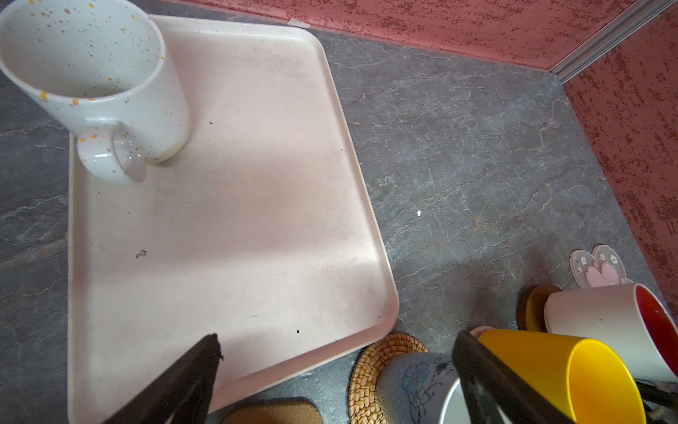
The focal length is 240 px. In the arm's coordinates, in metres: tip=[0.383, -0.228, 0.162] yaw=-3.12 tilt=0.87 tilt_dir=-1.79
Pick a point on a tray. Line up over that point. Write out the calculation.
Tray: at (238, 248)
Where the gripper would land: (290, 326)
Error right in the picture ≈ -0.055 m
Error up in the picture ≈ 0.066 m
Picture right, in the arm's axes = (cos(yaw), sin(yaw)) = (cos(-3.12), sin(-3.12)) = (-1.000, -0.022)
Picture up, in the arm's axes = (-sin(yaw), cos(yaw)) = (0.022, -1.000)
Move = error right * picture right + error up * picture up = -0.055 * (-1.000, -0.022) + 0.066 * (0.022, -1.000) = (0.056, -0.065) m
Goal = tip + move = (0.383, -0.228) + (0.056, -0.065) = (0.439, -0.293) m
Distance to move = sqrt(0.056^2 + (-0.065)^2) = 0.086 m
Already lined up (within 0.02 m)? 0.086 >= 0.02, so no
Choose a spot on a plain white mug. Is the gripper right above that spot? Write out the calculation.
Plain white mug: at (620, 315)
Where the gripper would land: (290, 326)
Error right in the picture ≈ 0.303 m
Error up in the picture ≈ 0.006 m
Picture right, in the arm's axes = (cos(yaw), sin(yaw)) = (cos(-3.12), sin(-3.12)) = (-1.000, -0.022)
Picture up, in the arm's axes = (-sin(yaw), cos(yaw)) = (0.022, -1.000)
Move = error right * picture right + error up * picture up = 0.303 * (-1.000, -0.022) + 0.006 * (0.022, -1.000) = (-0.303, -0.013) m
Goal = tip + move = (0.383, -0.228) + (-0.303, -0.013) = (0.080, -0.241) m
Distance to move = sqrt((-0.303)^2 + (-0.013)^2) = 0.303 m
Lined up (within 0.02 m)? 0.303 >= 0.02, so no
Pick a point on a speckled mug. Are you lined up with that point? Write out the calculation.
Speckled mug: at (85, 55)
Where the gripper would land: (290, 326)
Error right in the picture ≈ -0.183 m
Error up in the picture ≈ 0.192 m
Picture right, in the arm's axes = (cos(yaw), sin(yaw)) = (cos(-3.12), sin(-3.12)) = (-1.000, -0.022)
Picture up, in the arm's axes = (-sin(yaw), cos(yaw)) = (0.022, -1.000)
Move = error right * picture right + error up * picture up = -0.183 * (-1.000, -0.022) + 0.192 * (0.022, -1.000) = (0.187, -0.188) m
Goal = tip + move = (0.383, -0.228) + (0.187, -0.188) = (0.570, -0.416) m
Distance to move = sqrt(0.187^2 + (-0.188)^2) = 0.265 m
Lined up (within 0.02 m)? 0.265 >= 0.02, so no
